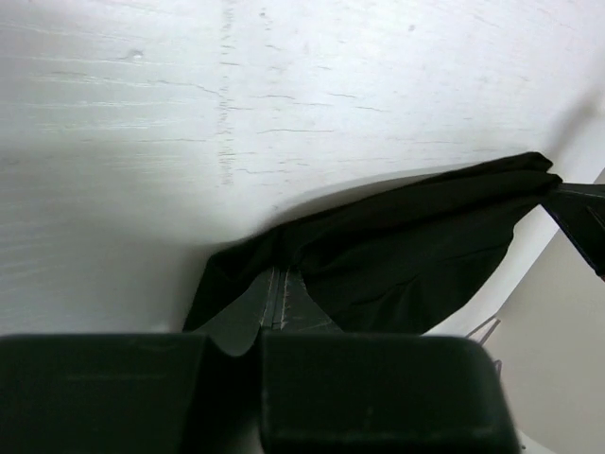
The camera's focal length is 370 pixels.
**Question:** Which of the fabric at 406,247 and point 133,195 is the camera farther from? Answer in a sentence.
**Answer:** The fabric at 406,247, it's more distant.

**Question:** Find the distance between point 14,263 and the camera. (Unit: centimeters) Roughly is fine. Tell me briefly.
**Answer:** Approximately 9 cm.

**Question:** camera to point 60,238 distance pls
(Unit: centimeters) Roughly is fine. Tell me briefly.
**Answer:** 10 cm or so.

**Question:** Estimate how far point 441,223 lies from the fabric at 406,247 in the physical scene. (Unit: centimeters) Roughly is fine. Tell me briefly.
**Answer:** Just about 4 cm.

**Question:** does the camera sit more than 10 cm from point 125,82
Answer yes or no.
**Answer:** no

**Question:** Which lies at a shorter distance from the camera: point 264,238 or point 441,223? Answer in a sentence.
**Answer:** Point 264,238 sits closer.

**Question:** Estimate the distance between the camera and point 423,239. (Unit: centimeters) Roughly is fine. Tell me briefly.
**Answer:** 22 cm.

